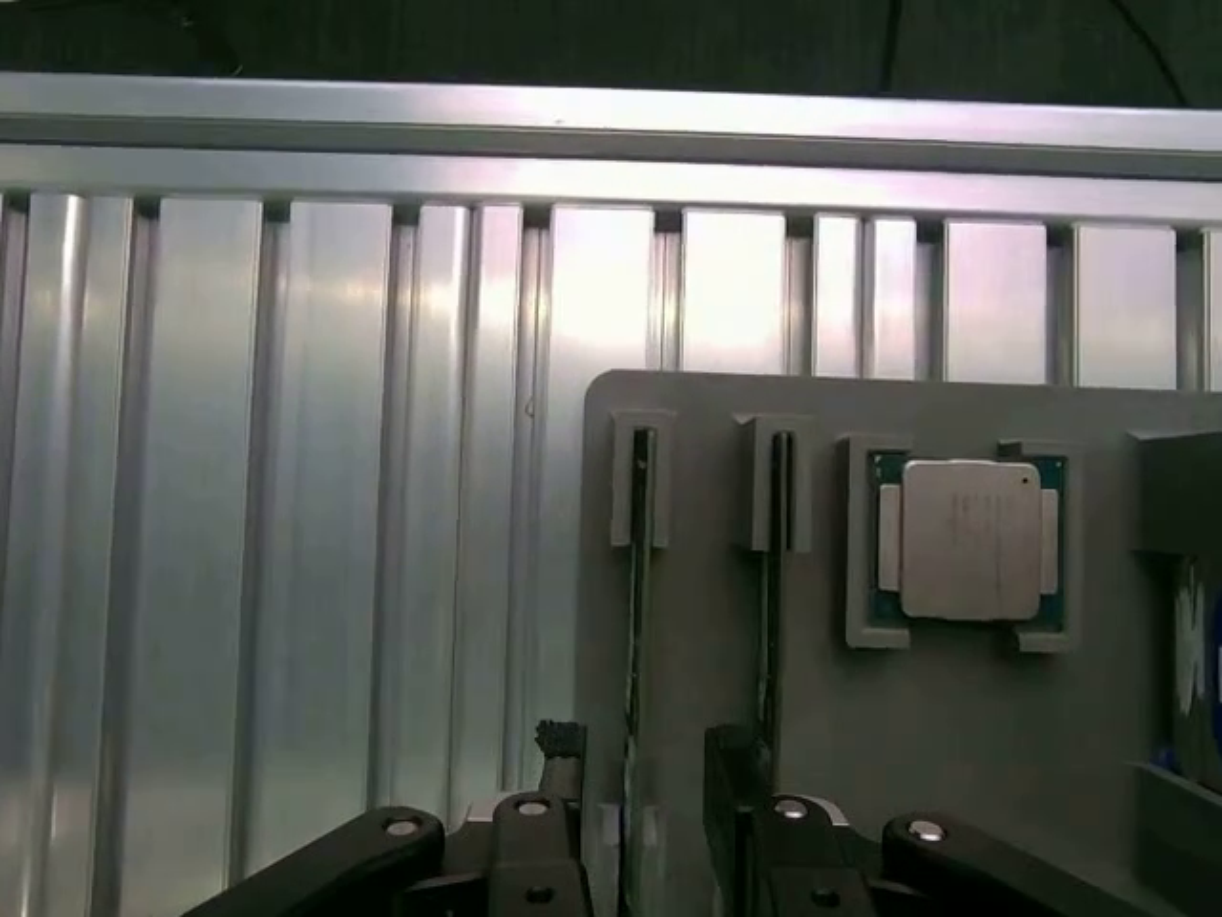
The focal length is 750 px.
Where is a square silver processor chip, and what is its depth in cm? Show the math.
Position in the image: (969, 516)
Edge pixels: (969, 461), (969, 619)
Span in pixels = 619 - 461 = 158 px
Real span: about 4.2 cm
Distance = focal length * real span / span in pixels = 750 * 4.2 / 158 = 19.9 cm
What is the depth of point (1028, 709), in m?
0.21
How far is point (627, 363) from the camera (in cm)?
22.5
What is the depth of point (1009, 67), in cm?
110.2
